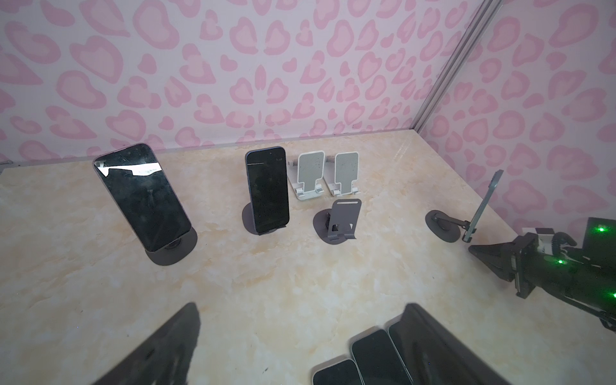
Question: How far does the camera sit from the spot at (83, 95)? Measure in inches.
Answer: Around 17 in.

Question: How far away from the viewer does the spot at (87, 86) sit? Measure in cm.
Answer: That's 42 cm.

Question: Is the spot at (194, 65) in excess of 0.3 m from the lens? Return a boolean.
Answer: True

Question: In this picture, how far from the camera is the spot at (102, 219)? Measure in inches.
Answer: The spot at (102, 219) sits about 16 in away.

